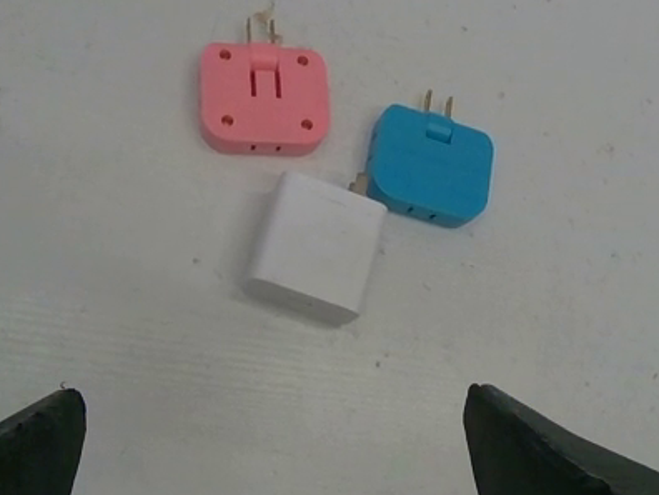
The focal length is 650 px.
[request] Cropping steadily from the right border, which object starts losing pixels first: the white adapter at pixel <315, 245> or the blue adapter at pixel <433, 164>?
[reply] the blue adapter
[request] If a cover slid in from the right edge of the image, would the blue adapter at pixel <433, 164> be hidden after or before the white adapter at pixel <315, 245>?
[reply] before
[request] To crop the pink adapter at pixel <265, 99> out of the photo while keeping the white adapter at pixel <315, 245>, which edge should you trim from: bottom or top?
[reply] top
